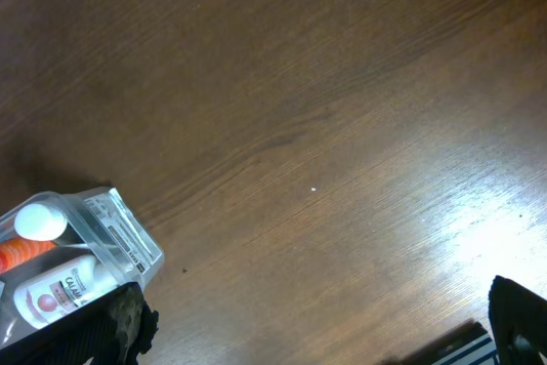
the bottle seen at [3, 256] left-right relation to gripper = Left
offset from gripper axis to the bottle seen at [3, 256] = Left: 27.7 cm, down: 11.9 cm
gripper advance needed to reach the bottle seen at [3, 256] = 17.1 cm
